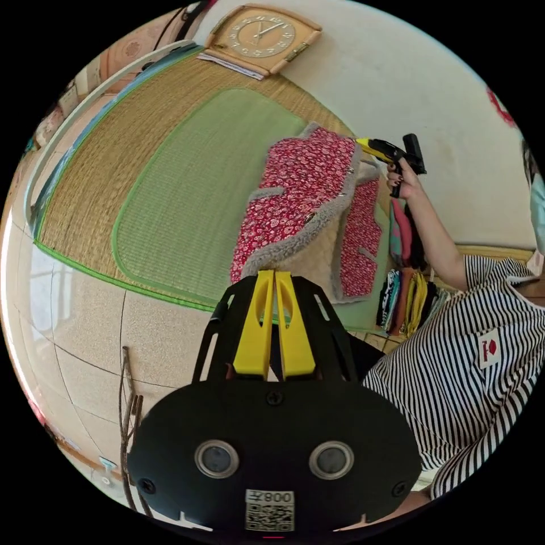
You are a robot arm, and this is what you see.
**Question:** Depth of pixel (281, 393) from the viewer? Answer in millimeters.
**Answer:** 48 mm

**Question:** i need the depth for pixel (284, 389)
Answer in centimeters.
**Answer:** 4.9 cm

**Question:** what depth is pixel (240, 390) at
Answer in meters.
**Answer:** 0.049 m

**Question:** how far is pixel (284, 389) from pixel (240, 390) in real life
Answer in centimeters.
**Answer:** 1.6 cm

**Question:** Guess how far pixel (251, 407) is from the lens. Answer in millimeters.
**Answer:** 44 mm

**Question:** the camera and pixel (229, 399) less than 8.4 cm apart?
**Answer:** yes

